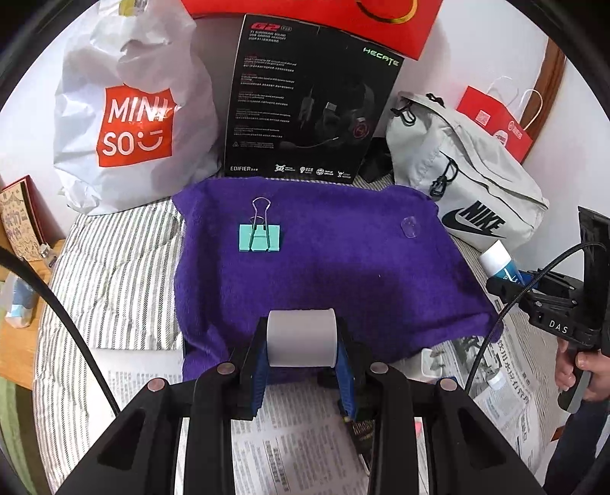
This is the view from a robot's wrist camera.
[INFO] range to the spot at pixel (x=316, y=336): 10 centimetres
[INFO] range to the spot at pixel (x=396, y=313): 23 centimetres
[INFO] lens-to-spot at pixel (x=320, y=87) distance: 23 centimetres
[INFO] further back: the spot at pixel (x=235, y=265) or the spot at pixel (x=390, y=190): The spot at pixel (x=390, y=190)
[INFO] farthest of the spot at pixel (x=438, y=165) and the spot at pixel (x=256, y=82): The spot at pixel (x=438, y=165)
